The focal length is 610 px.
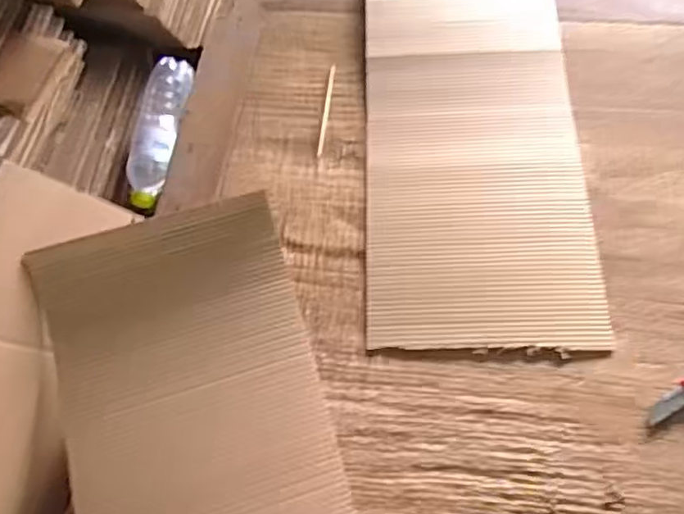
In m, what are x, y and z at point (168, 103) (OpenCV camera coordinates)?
(-0.249, -0.221, 0.881)

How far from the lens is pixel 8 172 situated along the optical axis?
2.259ft

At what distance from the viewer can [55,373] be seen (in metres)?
0.727

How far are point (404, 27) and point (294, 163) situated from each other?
0.269m

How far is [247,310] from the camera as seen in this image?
2.544ft

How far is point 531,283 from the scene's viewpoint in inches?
29.47

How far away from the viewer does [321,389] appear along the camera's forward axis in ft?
2.381

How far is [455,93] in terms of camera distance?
2.829ft

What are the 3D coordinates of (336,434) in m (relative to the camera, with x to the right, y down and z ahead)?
(-0.006, 0.198, 0.706)

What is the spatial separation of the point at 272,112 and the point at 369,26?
0.196 metres

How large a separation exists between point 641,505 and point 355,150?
0.539 meters

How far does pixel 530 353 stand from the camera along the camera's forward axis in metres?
0.713

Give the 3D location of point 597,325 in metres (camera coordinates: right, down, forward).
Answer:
(0.300, 0.080, 0.708)

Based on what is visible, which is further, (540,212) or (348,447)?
(540,212)

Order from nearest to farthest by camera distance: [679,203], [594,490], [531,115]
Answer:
[594,490], [679,203], [531,115]

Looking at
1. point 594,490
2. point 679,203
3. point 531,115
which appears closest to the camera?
point 594,490

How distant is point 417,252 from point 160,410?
361 millimetres

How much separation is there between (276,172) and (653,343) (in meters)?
0.516

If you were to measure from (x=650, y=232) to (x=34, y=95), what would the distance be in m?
0.734

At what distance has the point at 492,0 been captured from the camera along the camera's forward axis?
891mm

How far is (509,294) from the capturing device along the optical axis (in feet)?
2.451

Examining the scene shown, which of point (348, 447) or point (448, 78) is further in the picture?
point (448, 78)
